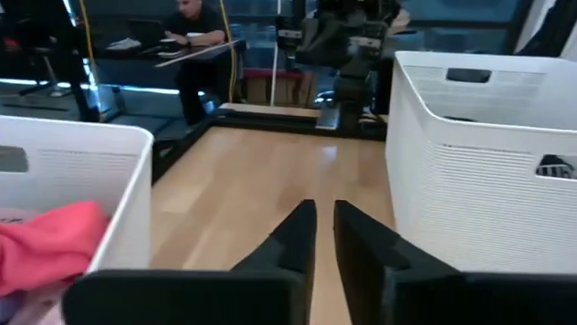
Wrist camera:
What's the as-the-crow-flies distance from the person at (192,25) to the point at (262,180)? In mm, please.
Looks like 2601 millimetres.
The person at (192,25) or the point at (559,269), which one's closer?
The nearer one is the point at (559,269).
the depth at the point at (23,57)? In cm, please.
It's about 259.6 centimetres away.
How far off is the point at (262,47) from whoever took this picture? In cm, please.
About 314.5 centimetres.
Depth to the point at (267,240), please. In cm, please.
Depth: 7.4 centimetres.
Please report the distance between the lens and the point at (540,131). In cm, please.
Roughly 25.4 centimetres.
